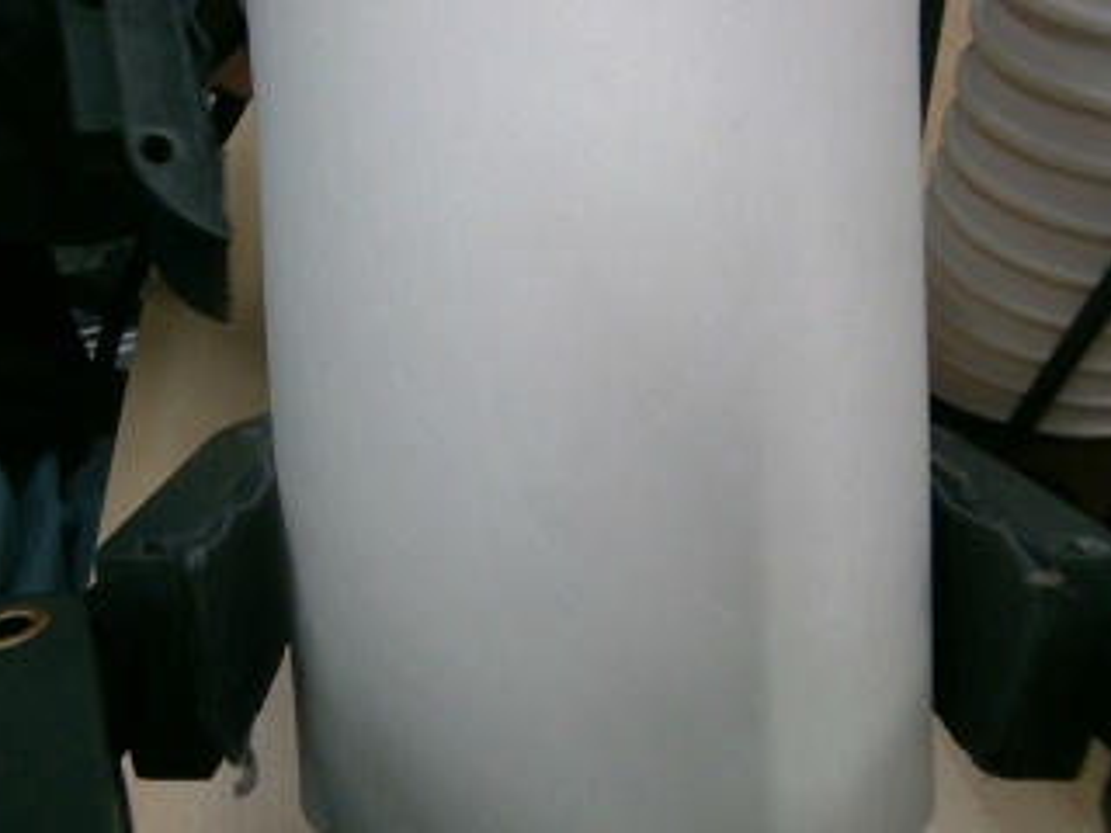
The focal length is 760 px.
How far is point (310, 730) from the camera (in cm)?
7.6
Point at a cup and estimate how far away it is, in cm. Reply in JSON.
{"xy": [595, 400], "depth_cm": 5.9}
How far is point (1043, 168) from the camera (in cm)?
17.2
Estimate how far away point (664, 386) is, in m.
0.059
